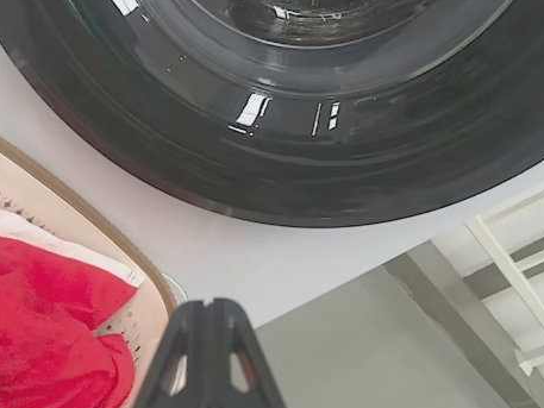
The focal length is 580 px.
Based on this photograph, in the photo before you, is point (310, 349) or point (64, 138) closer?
point (64, 138)

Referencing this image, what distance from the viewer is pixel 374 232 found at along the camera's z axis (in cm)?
53.8

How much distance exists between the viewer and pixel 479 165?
0.47m

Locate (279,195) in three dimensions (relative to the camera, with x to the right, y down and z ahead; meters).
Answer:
(0.006, -0.006, 0.492)

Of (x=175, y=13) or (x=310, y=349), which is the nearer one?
(x=175, y=13)

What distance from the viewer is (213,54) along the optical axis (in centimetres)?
48.3

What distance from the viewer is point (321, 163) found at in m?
0.50

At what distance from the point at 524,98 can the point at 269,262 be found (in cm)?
25.0

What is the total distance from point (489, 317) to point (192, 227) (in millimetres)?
1530

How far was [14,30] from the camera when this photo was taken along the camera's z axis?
444mm

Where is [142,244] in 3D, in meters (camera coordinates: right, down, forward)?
(-0.128, 0.040, 0.566)

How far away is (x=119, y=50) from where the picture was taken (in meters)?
0.47

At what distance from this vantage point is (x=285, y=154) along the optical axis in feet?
1.62

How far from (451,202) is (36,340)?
0.34 meters

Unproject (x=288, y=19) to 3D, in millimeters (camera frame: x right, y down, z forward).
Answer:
(13, -149, 490)

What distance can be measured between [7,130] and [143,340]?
24.3 cm

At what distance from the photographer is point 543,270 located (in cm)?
179.7

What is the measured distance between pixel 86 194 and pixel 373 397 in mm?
850

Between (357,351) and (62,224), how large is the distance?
0.83m

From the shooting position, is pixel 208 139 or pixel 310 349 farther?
pixel 310 349

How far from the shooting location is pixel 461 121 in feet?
1.55
